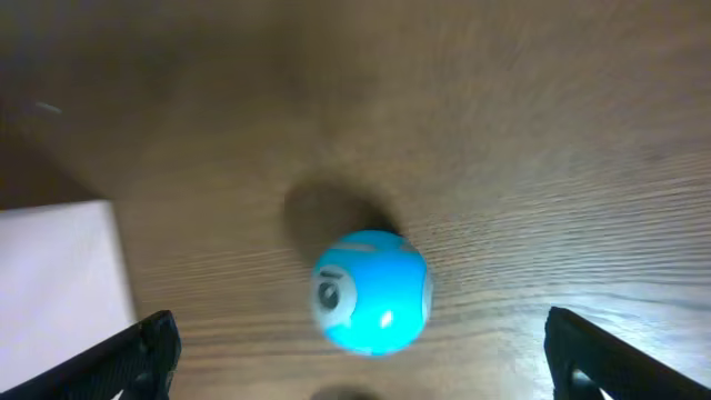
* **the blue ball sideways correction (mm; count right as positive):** +8
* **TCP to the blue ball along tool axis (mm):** 51
